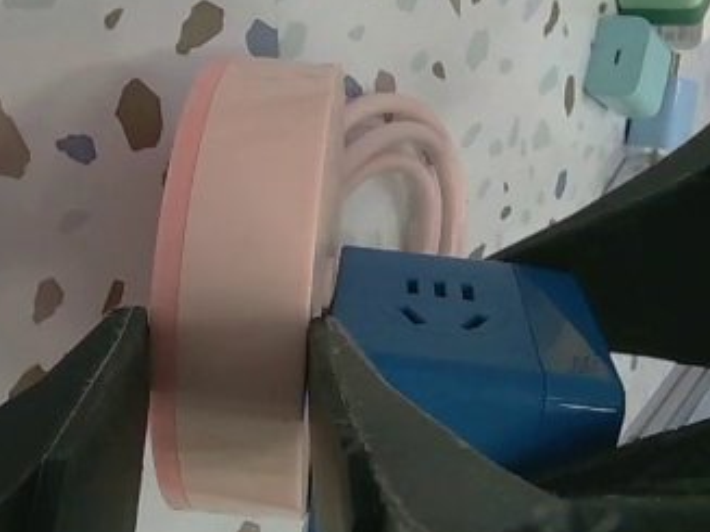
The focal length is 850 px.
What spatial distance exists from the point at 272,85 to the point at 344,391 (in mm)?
74

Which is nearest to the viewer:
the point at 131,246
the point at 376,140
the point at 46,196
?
the point at 46,196

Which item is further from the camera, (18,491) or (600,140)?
(600,140)

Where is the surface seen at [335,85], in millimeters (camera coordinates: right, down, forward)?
(-4, -35, 164)

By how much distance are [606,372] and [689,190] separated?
5.4cm

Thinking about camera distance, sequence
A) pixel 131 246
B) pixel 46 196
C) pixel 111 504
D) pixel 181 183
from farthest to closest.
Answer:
pixel 131 246
pixel 46 196
pixel 181 183
pixel 111 504

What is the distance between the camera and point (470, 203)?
0.37 m

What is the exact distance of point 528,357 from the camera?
0.18m

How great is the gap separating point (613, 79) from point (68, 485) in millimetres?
404

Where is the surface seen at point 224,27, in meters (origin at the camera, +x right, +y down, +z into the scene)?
(-0.036, -0.066, 0.228)

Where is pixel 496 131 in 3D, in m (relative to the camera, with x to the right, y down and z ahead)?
(0.061, -0.059, 0.372)

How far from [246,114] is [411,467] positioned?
0.09 metres

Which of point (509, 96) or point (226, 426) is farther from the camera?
point (509, 96)

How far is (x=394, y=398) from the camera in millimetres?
104

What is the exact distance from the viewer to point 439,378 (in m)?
0.17

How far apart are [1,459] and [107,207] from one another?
0.440 feet

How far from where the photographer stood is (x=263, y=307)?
14.3 centimetres

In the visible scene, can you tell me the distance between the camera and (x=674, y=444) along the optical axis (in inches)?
6.14

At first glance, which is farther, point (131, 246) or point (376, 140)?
point (376, 140)

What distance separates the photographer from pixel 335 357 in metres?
0.12

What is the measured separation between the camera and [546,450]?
0.17 meters

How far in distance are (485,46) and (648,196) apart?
0.16 metres

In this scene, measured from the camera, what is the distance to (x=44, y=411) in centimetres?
9.6
